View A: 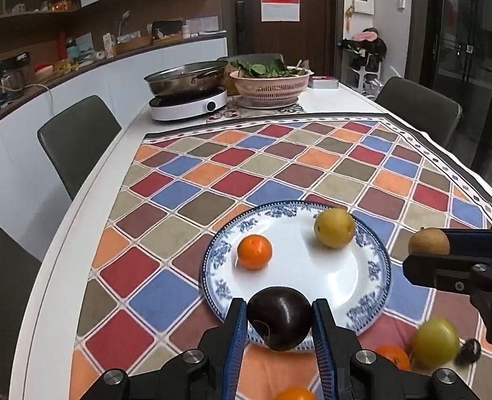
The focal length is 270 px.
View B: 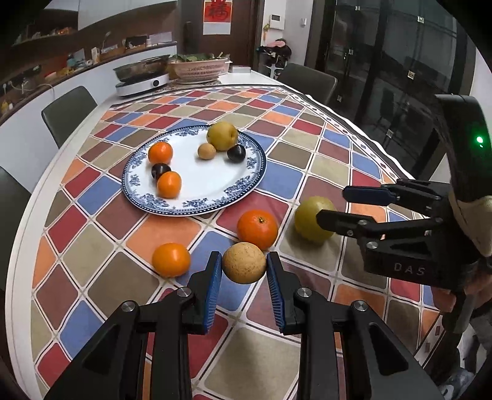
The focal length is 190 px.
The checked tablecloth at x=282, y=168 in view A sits 49 centimetres from the camera.
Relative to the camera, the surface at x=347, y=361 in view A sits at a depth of 7 centimetres.
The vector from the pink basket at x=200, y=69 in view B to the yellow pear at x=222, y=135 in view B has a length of 55 centimetres.
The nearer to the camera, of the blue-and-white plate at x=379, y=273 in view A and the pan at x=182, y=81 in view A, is the blue-and-white plate.
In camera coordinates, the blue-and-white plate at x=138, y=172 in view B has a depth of 25 centimetres.
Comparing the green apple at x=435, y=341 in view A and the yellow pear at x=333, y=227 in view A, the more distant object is the yellow pear.
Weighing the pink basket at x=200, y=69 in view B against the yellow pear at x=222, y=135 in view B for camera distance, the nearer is the yellow pear.
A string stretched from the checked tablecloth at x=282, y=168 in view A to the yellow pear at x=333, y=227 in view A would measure 21 centimetres.
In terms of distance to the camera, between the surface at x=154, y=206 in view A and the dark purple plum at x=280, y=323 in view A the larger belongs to the surface at x=154, y=206 in view A.
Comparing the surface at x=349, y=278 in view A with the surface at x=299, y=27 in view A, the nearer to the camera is the surface at x=349, y=278 in view A.
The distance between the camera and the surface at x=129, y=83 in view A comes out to 171 centimetres.
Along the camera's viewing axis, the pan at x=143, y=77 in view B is 54 centimetres out.
